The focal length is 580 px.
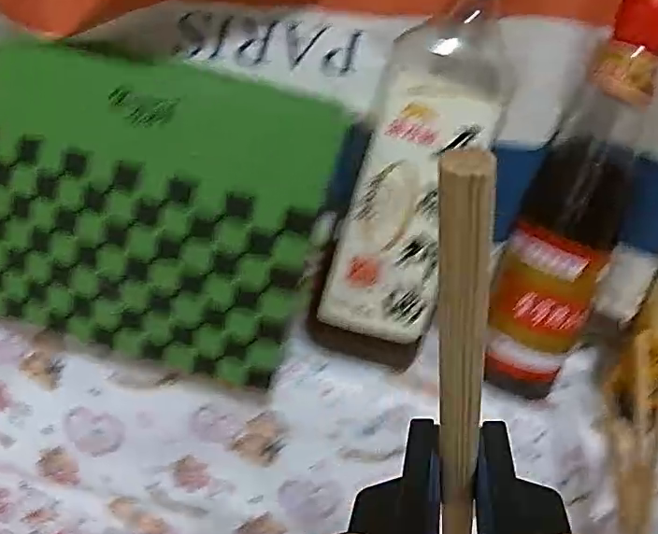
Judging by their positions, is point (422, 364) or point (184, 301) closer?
point (184, 301)

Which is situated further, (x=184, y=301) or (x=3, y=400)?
(x=3, y=400)

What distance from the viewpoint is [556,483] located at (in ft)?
1.066

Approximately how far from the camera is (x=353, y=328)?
327mm

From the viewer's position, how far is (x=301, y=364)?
0.309 metres

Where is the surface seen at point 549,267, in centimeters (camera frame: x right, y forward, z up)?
(12.6, 31.2, 0.0)

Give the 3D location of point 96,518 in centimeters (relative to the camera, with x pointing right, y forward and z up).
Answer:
(-16.1, 33.3, -16.0)

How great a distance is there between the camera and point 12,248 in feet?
0.832

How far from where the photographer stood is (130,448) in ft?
1.025

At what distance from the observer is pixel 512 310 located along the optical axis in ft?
1.073

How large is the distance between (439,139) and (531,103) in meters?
0.071

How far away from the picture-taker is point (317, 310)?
33.0 cm

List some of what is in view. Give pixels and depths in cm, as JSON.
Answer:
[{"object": "green checkered box", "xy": [143, 242], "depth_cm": 25.2}]

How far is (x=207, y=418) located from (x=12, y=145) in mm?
176

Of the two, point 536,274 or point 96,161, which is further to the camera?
point 536,274

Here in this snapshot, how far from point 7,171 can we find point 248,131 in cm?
12.1

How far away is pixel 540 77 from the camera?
1.001 feet
